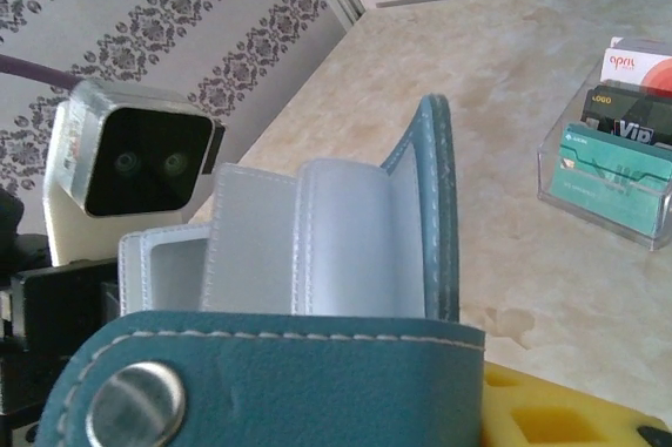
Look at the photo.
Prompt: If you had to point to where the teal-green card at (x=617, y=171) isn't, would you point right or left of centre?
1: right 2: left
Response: 2: left

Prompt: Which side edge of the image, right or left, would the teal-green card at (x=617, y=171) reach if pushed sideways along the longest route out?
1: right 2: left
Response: 2: left

